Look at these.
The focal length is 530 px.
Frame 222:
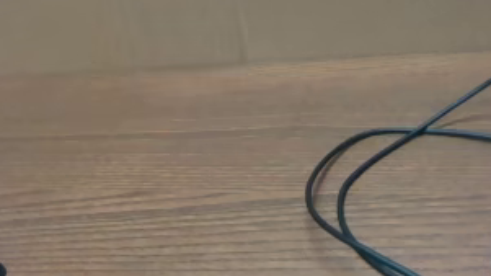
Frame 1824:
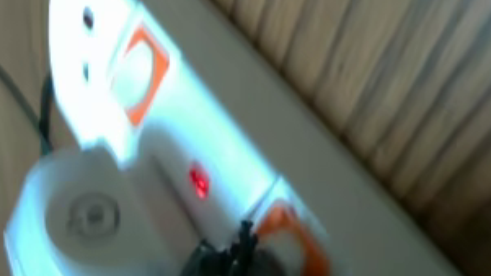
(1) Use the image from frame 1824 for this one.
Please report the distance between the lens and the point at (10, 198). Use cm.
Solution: The point at (10, 198) sits about 56.7 centimeters away.
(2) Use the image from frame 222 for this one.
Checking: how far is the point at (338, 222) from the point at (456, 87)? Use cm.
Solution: The distance is about 22.8 centimeters.
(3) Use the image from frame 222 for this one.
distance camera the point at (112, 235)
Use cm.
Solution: About 41.7 centimeters.
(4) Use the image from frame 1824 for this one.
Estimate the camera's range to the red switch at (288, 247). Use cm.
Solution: Looks like 9.4 centimeters.
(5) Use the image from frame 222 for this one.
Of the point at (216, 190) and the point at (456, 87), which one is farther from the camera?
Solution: The point at (456, 87), it's more distant.
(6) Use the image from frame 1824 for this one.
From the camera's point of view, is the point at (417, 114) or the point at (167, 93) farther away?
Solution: Probably the point at (167, 93).
